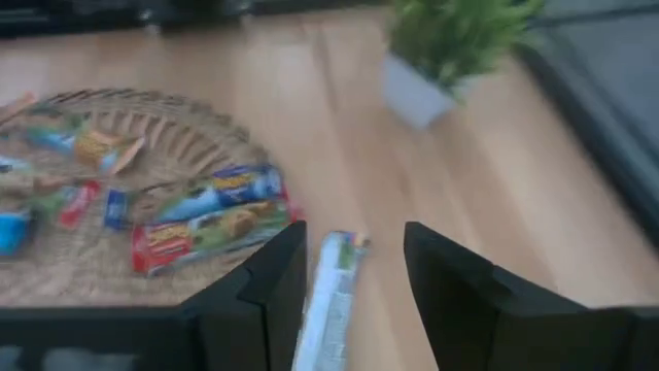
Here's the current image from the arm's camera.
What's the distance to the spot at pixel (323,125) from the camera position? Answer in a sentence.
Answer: The depth is 33.1 cm.
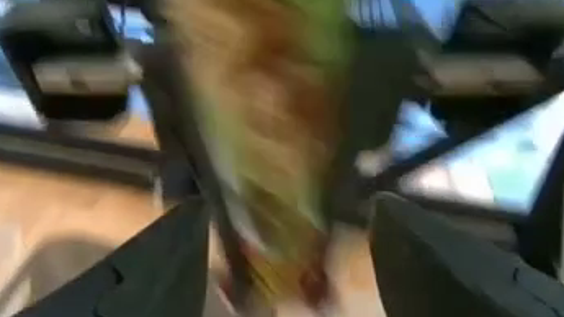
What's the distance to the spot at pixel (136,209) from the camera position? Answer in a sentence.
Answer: The depth is 58.3 cm.
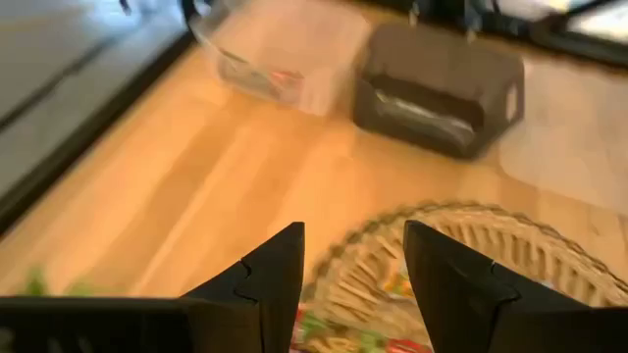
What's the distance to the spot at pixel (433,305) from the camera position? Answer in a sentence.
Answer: The depth is 8.2 cm.
